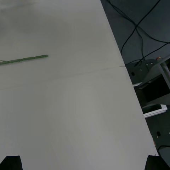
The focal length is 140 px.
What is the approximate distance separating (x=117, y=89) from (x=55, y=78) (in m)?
0.156

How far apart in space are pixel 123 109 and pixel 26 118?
0.223 meters

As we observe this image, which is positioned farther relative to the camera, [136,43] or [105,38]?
[136,43]

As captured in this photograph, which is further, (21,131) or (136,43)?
(136,43)

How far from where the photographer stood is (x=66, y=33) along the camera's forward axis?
1.307 ft

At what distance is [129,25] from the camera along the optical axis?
140.5cm

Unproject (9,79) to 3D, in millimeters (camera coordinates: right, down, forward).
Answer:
(-184, -12, 337)

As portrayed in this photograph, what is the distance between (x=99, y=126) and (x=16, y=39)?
316 millimetres

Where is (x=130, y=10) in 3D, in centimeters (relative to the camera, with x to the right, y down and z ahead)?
(47.3, -77.7, 147.9)

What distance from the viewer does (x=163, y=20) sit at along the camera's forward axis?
1.449m

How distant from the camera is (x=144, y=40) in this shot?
4.406 feet

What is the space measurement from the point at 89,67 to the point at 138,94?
474 millimetres

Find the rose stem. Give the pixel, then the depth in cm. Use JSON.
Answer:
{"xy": [25, 59], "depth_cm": 35.8}

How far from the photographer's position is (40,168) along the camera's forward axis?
271mm

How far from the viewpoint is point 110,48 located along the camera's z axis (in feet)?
1.276

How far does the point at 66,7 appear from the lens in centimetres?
43.6

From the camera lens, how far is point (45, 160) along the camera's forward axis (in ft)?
0.908

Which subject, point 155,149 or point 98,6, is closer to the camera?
point 155,149
